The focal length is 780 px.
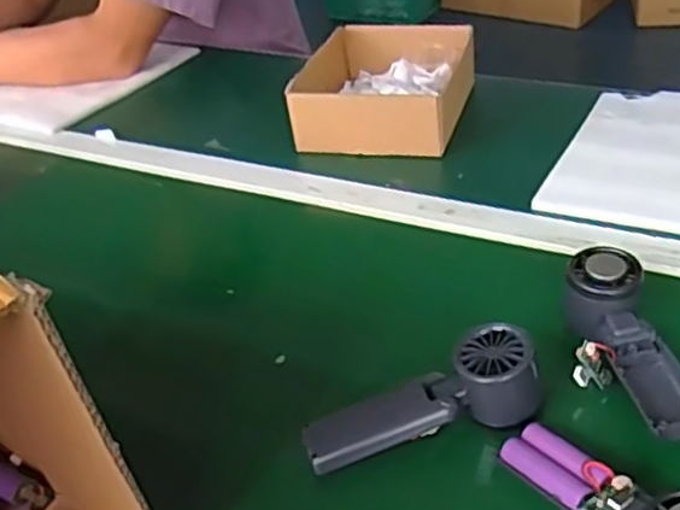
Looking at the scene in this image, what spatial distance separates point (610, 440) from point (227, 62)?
2.907ft

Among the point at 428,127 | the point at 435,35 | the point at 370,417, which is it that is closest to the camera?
the point at 370,417

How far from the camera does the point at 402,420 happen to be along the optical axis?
51.7 cm

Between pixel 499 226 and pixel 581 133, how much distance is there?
0.621 ft

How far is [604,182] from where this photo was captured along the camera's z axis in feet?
2.461

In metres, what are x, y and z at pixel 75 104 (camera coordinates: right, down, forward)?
(-0.343, -0.195, 1.076)

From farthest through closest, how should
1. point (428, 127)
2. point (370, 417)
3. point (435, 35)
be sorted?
1. point (435, 35)
2. point (428, 127)
3. point (370, 417)

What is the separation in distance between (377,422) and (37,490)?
0.221m

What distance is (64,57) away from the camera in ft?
3.686

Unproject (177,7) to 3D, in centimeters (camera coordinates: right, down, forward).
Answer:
(-21.7, -33.4, 111.7)

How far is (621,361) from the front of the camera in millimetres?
535

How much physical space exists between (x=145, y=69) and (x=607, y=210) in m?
0.704

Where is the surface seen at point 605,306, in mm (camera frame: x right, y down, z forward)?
(197, 38, 561)

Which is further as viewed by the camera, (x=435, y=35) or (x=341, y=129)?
(x=435, y=35)

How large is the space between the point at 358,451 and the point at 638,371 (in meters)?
0.200

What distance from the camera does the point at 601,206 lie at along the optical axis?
718mm

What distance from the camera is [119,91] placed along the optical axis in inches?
43.43

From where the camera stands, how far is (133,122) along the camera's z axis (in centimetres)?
104.2

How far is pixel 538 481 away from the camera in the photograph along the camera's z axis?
463 millimetres

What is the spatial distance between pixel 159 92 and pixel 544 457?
2.727 feet

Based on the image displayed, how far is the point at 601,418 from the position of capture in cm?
54.0

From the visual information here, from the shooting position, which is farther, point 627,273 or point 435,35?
point 435,35

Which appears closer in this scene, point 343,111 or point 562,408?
point 562,408
